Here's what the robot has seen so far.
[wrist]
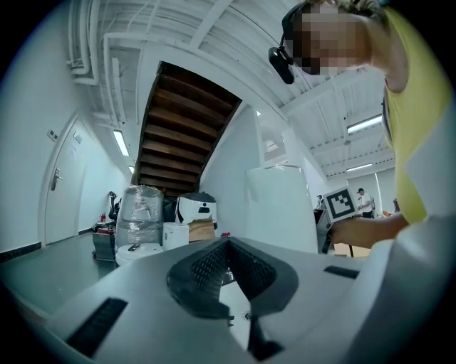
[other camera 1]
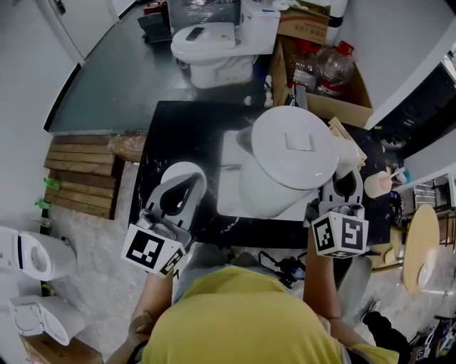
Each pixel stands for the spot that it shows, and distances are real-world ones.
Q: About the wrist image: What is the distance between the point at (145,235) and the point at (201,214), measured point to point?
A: roughly 74 centimeters
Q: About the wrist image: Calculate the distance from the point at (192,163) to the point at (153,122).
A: roughly 103 centimeters
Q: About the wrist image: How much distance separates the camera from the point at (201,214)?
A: roughly 135 centimeters
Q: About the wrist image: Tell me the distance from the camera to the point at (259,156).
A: roughly 121 centimeters
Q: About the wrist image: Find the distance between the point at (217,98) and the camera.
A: roughly 135 centimeters
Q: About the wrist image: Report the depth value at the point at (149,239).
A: roughly 102 centimeters
